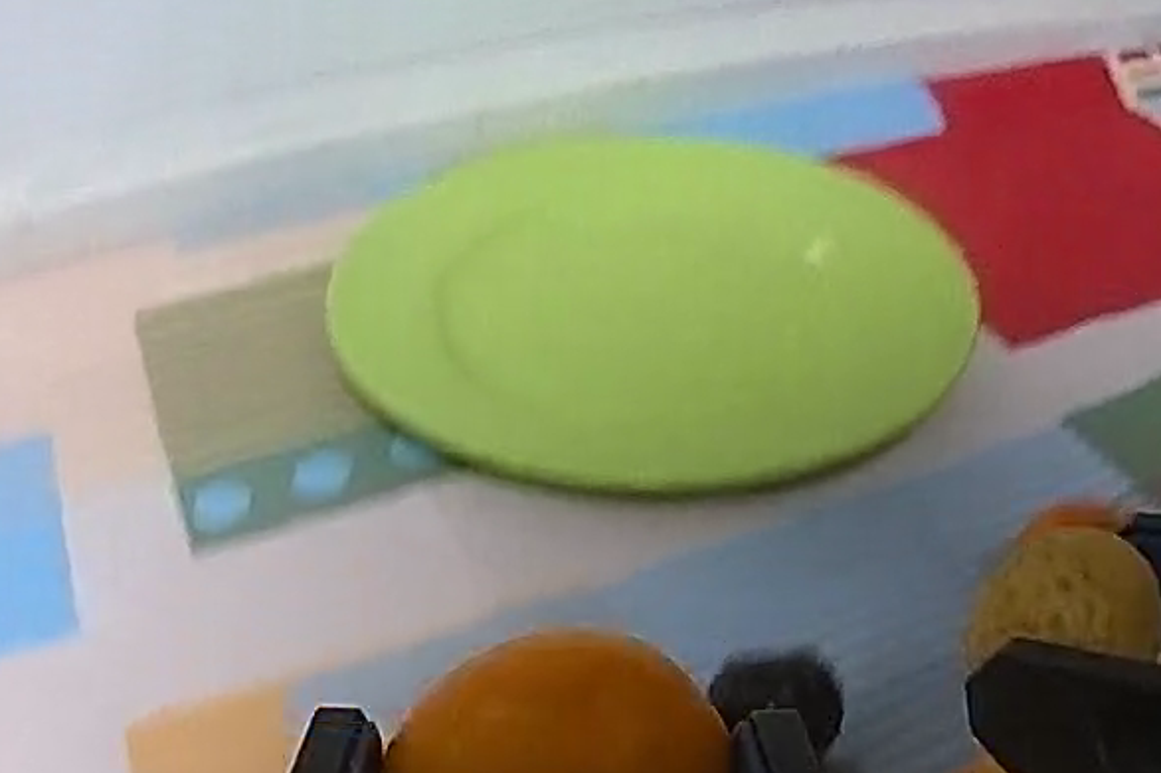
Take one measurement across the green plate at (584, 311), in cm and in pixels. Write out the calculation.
Physical size ≈ 21.4 cm
Opposite edges: (327, 316), (978, 316)
Size in pixels = 978 − 327 = 651 px
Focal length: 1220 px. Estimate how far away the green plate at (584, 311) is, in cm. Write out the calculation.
Distance from the camera = focal length × physical size / size in pixels = 1220 × 21.4 / 651 = 40.1 cm
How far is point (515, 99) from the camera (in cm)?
47.9
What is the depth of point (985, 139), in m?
0.52
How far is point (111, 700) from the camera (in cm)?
29.0
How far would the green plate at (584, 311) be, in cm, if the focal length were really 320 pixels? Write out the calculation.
Distance from the camera = focal length × physical size / size in pixels = 320 × 21.4 / 651 = 10.5 cm
